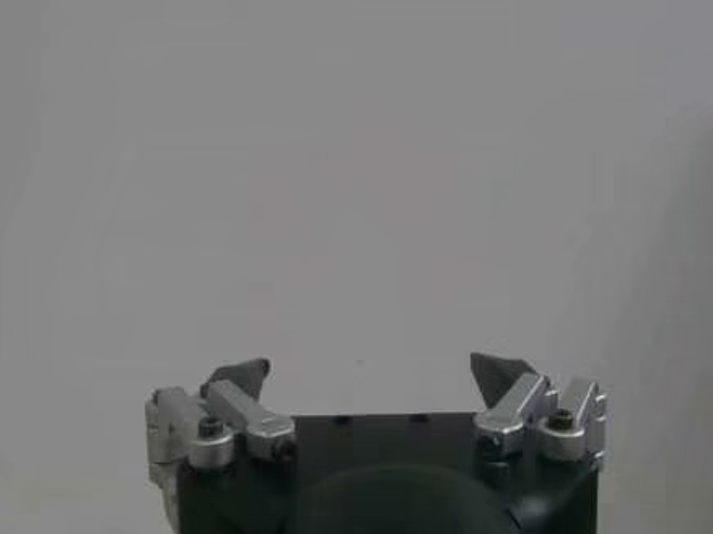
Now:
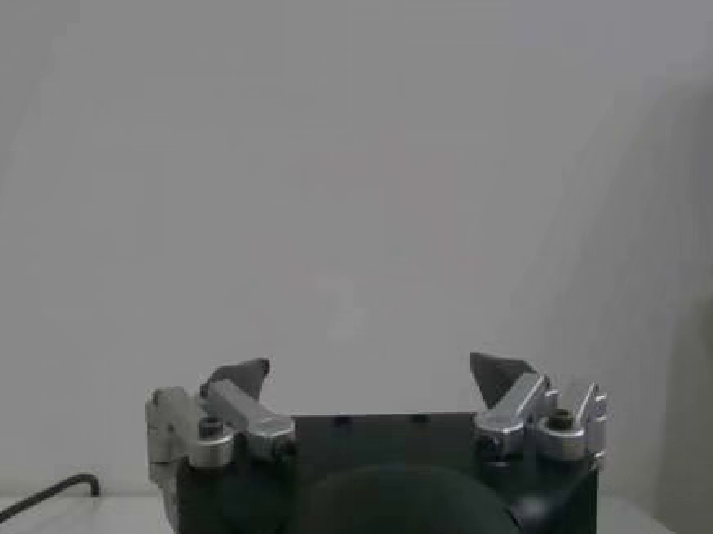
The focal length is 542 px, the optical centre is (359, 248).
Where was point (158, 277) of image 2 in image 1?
[186, 347]
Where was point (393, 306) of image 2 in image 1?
[428, 371]
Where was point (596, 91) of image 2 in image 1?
[636, 136]
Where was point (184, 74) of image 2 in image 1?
[209, 140]
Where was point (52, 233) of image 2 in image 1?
[80, 305]
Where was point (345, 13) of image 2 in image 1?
[370, 71]
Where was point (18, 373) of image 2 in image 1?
[47, 449]
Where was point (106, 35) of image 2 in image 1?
[132, 105]
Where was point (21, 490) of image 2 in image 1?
out of view
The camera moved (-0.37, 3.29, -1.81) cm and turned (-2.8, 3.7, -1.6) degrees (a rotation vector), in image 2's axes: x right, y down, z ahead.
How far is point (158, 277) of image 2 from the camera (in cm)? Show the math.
In image 1: (186, 347)
Lens distortion: small
Corrected for the turn = (186, 347) rotated by (2.8, -3.7, 1.6) degrees = (146, 316)
Shift in y = 316 - 277 = 39 px
Pixels from centre = 316 - 248 = 68 px
Depth = (focal length * move down - pixels from centre * move ahead) / shift = (542 * 3.29 - 68 * (-1.81)) / 39 = (1783.18 - (-123.08)) / 39 = 1906.26 / 39 = 48.9 cm
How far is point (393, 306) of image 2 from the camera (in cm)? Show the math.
In image 1: (428, 371)
Lens distortion: small
Corrected for the turn = (428, 371) rotated by (2.8, -3.7, 1.6) degrees = (389, 344)
Shift in y = 344 - 306 = 38 px
Pixels from centre = 344 - 248 = 96 px
Depth = (focal length * move down - pixels from centre * move ahead) / shift = (542 * 3.29 - 96 * (-1.81)) / 38 = (1783.18 - (-173.76)) / 38 = 1956.94 / 38 = 51.5 cm
